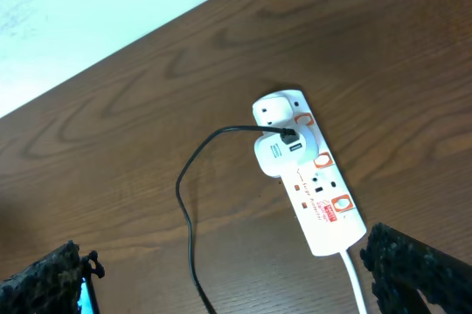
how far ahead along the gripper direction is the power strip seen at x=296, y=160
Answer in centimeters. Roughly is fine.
22 centimeters.
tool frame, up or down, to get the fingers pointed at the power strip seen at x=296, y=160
Down.
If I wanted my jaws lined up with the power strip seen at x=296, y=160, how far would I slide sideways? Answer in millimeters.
Right by 93 millimeters.
